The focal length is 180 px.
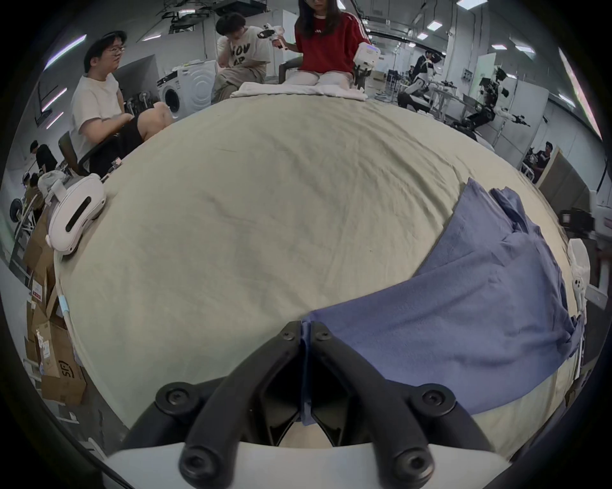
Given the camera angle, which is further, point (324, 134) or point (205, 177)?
point (324, 134)

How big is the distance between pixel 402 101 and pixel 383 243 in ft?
13.297

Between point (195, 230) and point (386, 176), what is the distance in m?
0.283

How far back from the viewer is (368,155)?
0.956 ft

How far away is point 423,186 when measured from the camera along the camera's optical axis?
9.86 inches

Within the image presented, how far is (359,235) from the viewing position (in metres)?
0.190

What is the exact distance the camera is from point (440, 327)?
0.122 meters

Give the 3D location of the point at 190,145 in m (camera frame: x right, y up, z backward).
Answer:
(-0.281, 0.241, -0.337)

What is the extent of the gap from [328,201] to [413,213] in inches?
4.60

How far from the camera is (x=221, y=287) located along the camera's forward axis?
0.499 ft

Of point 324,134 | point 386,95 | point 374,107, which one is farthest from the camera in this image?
point 386,95

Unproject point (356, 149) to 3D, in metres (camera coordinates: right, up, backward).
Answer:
(0.094, 0.181, -0.303)

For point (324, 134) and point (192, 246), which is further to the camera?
point (324, 134)

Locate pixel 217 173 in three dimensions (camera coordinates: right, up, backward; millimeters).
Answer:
(-142, 114, -252)

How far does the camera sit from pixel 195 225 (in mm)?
192

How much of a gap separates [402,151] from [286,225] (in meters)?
0.316

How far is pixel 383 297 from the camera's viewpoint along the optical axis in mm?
138

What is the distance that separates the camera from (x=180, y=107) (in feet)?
4.408

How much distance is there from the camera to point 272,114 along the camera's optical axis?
1.428 feet

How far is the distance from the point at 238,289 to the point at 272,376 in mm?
104

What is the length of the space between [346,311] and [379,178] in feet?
0.689

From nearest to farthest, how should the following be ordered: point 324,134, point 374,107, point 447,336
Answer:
1. point 447,336
2. point 324,134
3. point 374,107

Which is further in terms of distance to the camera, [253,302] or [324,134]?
[324,134]
